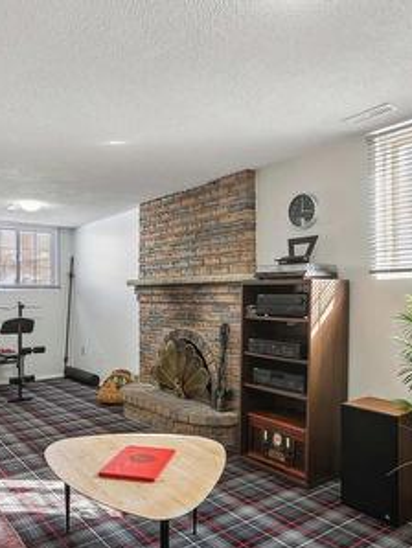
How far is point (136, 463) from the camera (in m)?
2.23
